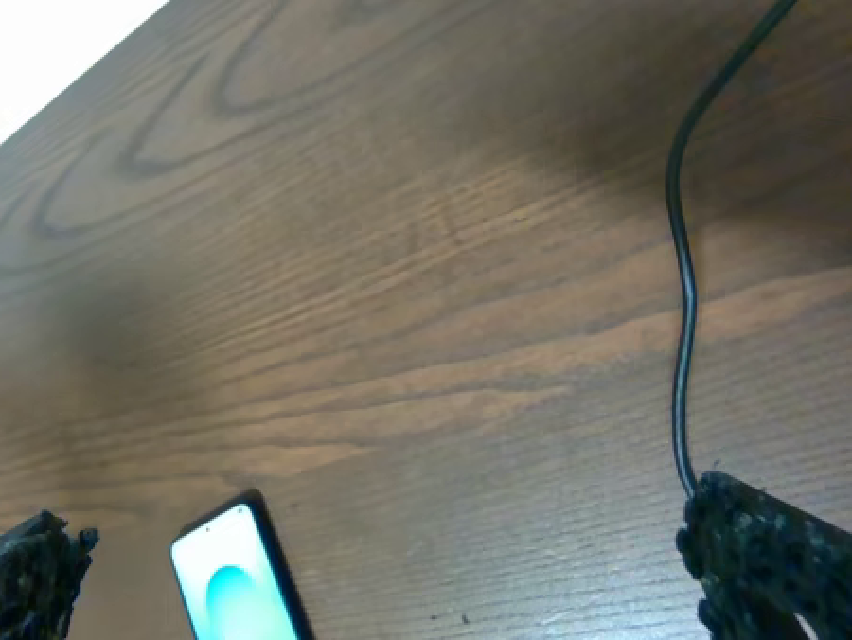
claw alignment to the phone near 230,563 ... 7.3 centimetres left / 19.5 centimetres down
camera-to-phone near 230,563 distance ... 34.7 centimetres
